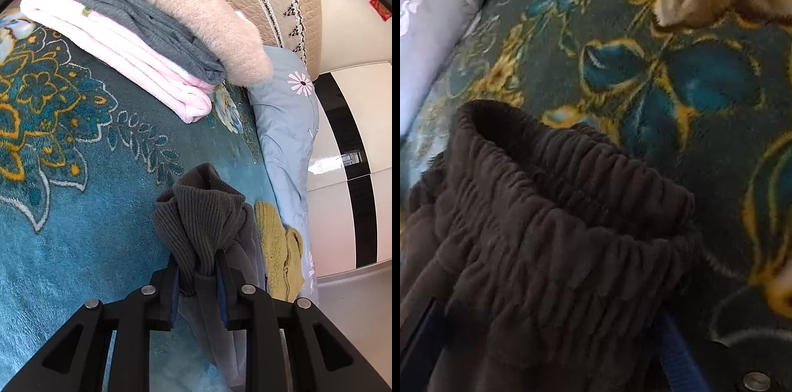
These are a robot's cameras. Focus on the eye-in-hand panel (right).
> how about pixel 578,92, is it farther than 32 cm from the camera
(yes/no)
No.
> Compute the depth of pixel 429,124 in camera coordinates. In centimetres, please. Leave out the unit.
43.6
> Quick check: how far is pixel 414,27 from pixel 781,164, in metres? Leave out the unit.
0.499
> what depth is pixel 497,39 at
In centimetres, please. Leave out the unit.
35.6
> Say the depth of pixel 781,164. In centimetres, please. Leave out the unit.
12.8
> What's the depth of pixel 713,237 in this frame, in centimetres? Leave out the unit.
14.0
